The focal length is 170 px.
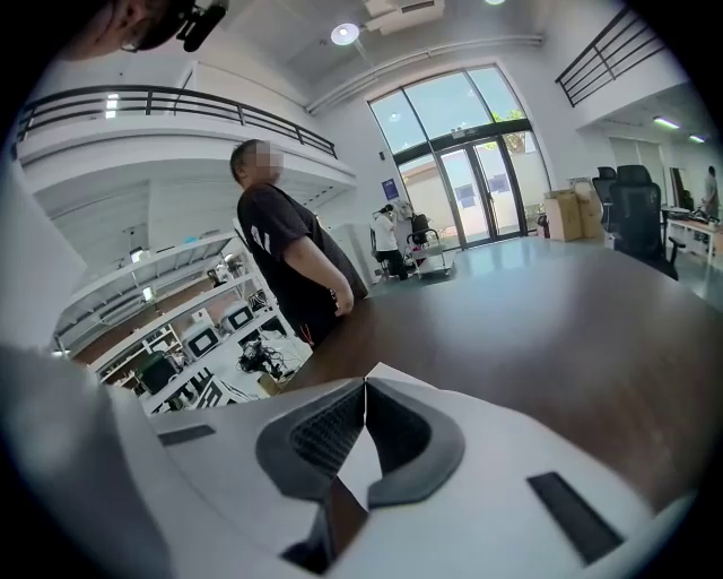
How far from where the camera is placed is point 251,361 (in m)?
1.41

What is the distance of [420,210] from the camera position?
12.863ft

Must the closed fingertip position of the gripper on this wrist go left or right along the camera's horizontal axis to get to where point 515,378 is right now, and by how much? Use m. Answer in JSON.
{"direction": "right", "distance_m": 0.274}

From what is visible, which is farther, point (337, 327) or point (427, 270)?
point (427, 270)

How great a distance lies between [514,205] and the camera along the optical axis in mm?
3066

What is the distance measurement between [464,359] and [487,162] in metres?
4.87

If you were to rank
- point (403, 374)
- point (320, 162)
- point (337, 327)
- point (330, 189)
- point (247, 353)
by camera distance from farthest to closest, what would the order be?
point (330, 189) > point (320, 162) > point (247, 353) > point (337, 327) > point (403, 374)

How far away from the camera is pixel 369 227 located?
420.6 centimetres

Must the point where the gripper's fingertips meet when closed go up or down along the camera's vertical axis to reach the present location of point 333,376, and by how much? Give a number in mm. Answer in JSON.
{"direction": "down", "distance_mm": 170}

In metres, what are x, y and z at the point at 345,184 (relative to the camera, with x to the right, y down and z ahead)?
(-0.482, -2.454, 3.498)

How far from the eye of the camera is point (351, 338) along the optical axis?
0.58m

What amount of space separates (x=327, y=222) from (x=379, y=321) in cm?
456.7

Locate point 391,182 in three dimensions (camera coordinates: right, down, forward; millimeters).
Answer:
(595, -2608, 3619)

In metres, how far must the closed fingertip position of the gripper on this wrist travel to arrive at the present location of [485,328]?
0.41

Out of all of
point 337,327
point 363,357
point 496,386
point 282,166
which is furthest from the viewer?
point 282,166

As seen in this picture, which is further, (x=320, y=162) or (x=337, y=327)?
(x=320, y=162)

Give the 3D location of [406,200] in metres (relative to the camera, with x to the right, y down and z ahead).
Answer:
(0.940, -2.172, 3.696)

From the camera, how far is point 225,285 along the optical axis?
4.054 ft

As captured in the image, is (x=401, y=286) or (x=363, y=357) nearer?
(x=363, y=357)

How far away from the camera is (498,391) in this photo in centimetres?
22.5

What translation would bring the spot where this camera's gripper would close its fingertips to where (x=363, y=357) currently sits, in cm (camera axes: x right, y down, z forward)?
(-0.2, 13.0, 35.5)

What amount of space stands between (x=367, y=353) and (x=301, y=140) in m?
3.92

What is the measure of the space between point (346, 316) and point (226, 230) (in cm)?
407.9

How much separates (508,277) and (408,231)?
138.98 inches

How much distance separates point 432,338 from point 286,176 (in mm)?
2882

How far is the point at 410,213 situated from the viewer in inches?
138.47

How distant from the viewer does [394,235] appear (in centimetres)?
385.3
